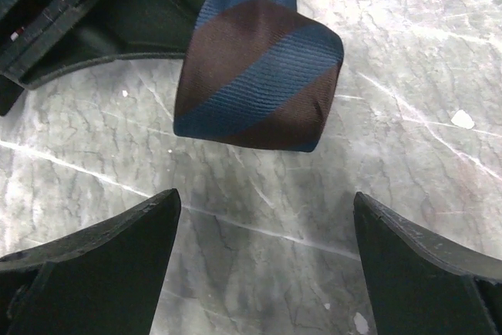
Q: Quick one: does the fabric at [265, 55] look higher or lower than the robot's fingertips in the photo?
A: higher
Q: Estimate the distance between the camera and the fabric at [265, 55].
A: 11.7 centimetres
